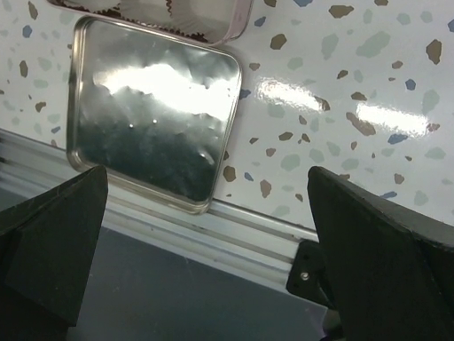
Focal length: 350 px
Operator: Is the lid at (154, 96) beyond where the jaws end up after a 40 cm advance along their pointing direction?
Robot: no
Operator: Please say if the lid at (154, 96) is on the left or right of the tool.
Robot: left
